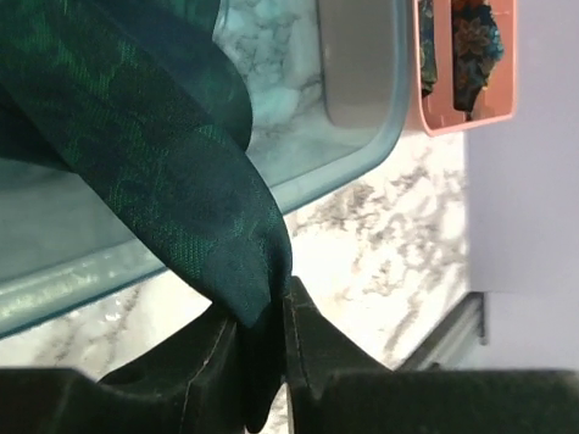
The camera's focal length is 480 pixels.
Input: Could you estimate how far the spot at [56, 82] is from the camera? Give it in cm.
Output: approximately 10.6 centimeters
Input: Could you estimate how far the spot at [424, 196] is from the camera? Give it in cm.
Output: approximately 57.5 centimeters
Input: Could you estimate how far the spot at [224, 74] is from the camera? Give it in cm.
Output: approximately 17.6 centimeters
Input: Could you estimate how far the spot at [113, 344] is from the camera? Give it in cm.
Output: approximately 24.3 centimeters
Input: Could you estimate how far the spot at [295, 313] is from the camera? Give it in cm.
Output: approximately 10.7 centimeters
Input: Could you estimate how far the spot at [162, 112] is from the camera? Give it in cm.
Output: approximately 10.8 centimeters
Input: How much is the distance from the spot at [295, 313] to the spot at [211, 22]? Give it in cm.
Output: approximately 20.9 centimeters
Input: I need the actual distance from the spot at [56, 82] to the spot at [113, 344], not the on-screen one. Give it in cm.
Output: approximately 17.1 centimeters
